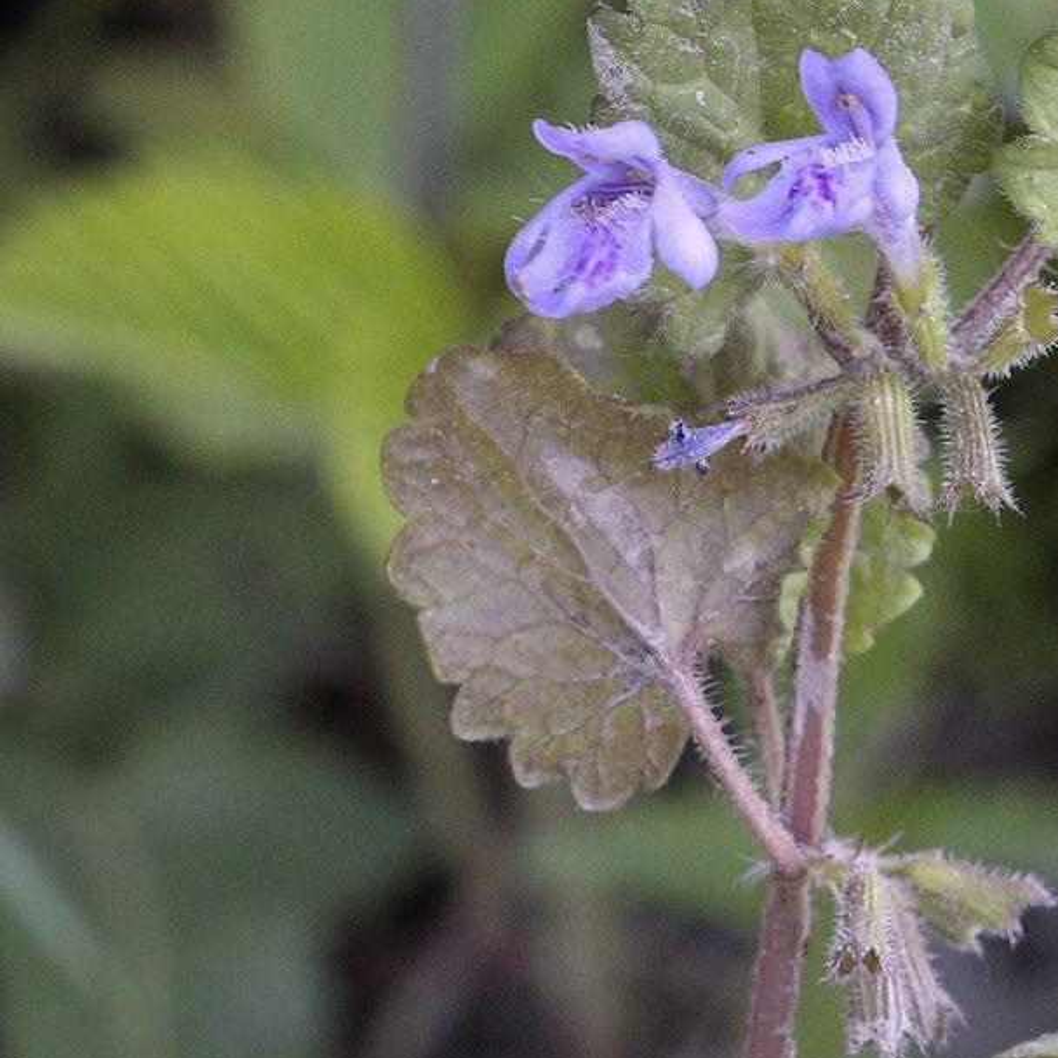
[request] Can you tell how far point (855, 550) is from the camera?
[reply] Roughly 0.197 metres.
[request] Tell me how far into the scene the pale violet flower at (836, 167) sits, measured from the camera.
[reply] About 0.175 metres.
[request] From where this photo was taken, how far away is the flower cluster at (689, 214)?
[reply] It's 0.175 metres away.
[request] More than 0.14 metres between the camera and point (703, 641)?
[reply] yes
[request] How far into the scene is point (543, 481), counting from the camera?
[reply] About 0.196 metres.
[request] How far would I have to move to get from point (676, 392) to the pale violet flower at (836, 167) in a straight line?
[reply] 0.029 metres or so.
